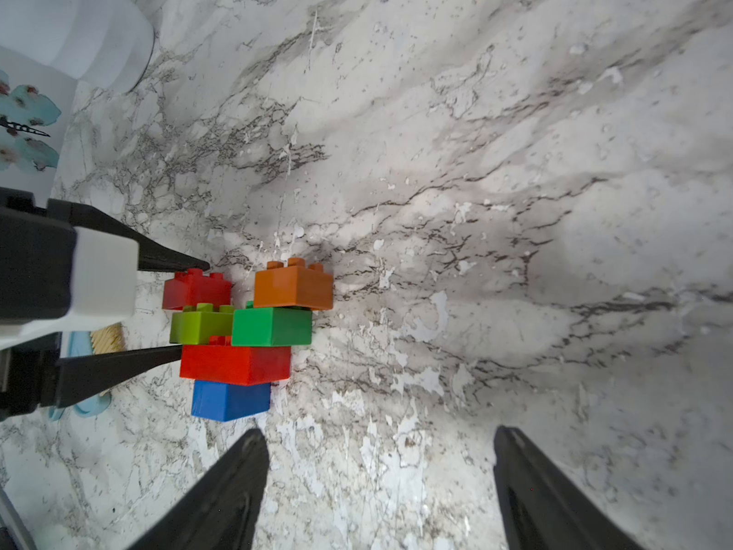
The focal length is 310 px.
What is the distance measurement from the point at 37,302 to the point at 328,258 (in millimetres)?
124

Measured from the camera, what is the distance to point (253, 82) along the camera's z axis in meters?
0.259

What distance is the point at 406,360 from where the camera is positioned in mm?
155

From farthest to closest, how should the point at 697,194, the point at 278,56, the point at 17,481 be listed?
the point at 17,481, the point at 278,56, the point at 697,194

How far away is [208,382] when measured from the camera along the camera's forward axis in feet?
0.598

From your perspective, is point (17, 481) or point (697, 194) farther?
point (17, 481)

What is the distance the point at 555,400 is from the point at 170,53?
0.466 m

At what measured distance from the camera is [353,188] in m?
0.189

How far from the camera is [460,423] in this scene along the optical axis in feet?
0.454

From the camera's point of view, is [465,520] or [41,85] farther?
[41,85]

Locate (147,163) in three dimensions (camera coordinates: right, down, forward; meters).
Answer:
(-0.235, -0.112, 0.336)

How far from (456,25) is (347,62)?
0.240 feet

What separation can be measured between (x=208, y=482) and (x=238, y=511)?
14mm

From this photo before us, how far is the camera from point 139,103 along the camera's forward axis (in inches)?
14.57

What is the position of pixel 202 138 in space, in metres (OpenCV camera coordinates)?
(-0.151, -0.118, 0.287)

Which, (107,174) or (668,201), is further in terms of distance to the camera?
(107,174)

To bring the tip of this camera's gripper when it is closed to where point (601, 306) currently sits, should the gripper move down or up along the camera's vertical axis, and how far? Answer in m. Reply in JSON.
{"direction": "up", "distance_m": 0.038}

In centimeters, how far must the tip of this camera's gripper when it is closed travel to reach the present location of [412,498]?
7.0

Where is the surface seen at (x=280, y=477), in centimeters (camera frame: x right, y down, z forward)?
(-5.1, 11.2, 18.4)

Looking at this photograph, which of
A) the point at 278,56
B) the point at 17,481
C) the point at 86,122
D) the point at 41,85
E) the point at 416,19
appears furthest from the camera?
the point at 41,85

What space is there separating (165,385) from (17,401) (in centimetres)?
11.7

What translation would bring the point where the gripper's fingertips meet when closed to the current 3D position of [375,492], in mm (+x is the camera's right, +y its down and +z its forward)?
(2, 51, 58)

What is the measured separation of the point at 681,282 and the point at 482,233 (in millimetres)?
72

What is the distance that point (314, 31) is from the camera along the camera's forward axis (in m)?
0.229

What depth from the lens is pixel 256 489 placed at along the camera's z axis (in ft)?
0.298

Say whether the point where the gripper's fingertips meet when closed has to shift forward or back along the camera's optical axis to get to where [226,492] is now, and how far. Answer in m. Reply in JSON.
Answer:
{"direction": "back", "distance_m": 0.022}

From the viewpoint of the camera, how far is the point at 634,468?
0.107m
